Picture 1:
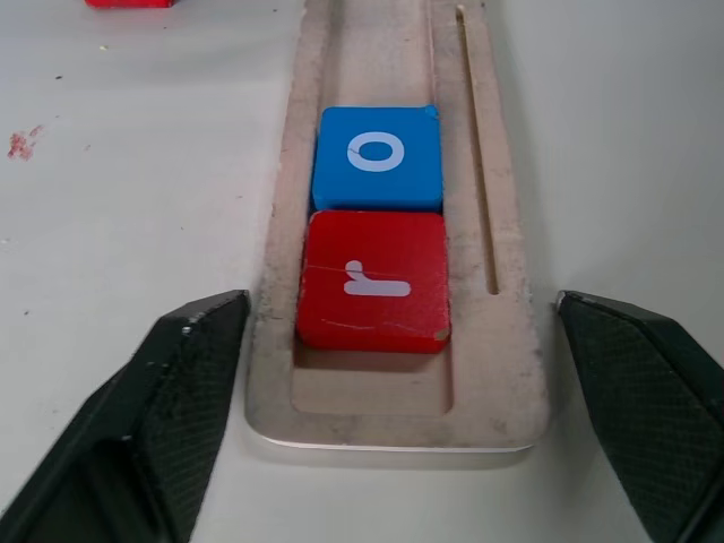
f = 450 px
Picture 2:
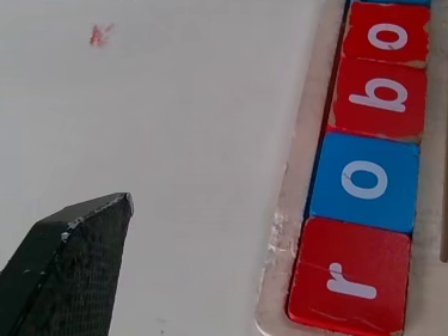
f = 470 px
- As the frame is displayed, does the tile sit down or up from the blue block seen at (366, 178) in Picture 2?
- Down.
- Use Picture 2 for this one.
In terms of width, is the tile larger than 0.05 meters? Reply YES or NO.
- NO.
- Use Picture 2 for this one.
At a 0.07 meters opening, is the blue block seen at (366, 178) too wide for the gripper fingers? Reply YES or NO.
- NO.
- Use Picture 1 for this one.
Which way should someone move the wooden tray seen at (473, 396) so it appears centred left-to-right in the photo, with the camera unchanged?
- Left.
